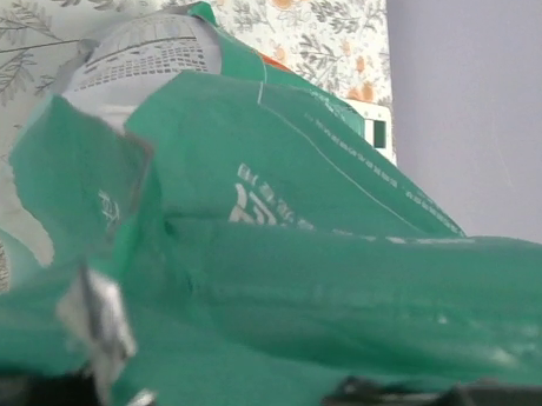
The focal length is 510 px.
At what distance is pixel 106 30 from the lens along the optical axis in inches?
14.40

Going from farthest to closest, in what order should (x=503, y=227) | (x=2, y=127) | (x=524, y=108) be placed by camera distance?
(x=503, y=227), (x=524, y=108), (x=2, y=127)

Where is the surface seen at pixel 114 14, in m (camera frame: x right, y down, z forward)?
(-0.113, -0.136, 0.372)

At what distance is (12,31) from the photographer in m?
0.313

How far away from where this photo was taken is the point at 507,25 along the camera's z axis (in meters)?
0.660

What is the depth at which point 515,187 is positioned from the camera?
696mm

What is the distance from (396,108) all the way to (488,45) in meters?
0.151

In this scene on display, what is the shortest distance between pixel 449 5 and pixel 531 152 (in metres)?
0.226

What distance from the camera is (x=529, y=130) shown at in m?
0.669

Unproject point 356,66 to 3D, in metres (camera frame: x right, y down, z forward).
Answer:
(0.108, -0.172, 0.652)

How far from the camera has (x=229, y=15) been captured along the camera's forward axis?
46.6 centimetres

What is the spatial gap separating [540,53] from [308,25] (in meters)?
0.307

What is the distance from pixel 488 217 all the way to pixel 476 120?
0.452ft

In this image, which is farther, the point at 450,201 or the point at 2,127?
the point at 450,201

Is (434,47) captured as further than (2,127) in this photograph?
Yes

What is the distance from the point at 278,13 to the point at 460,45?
304 mm

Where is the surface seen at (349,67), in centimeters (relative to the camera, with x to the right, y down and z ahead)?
(9.7, -16.7, 63.8)

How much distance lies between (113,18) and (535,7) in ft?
1.726

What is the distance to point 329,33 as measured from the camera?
0.600 m

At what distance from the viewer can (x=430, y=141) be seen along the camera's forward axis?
2.467 ft

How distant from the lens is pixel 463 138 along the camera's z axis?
0.723 m

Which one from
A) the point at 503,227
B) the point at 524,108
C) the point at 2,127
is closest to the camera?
the point at 2,127
